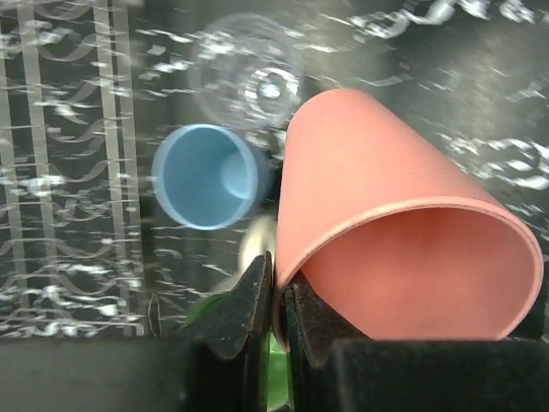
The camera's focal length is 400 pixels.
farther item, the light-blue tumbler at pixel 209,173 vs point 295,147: the light-blue tumbler at pixel 209,173
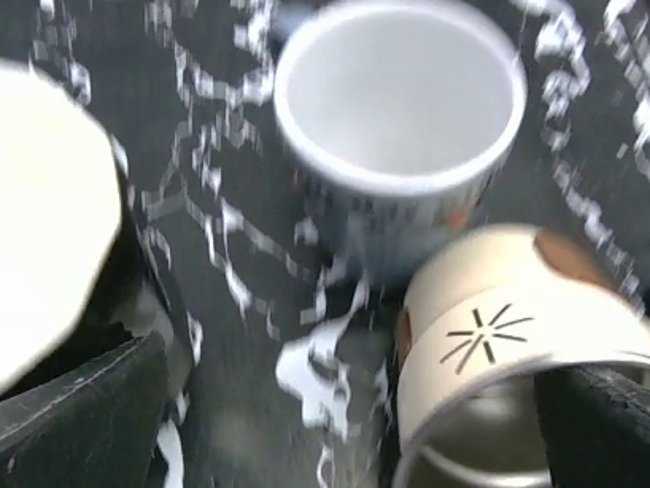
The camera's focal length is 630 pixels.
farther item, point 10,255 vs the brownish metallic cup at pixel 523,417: the brownish metallic cup at pixel 523,417
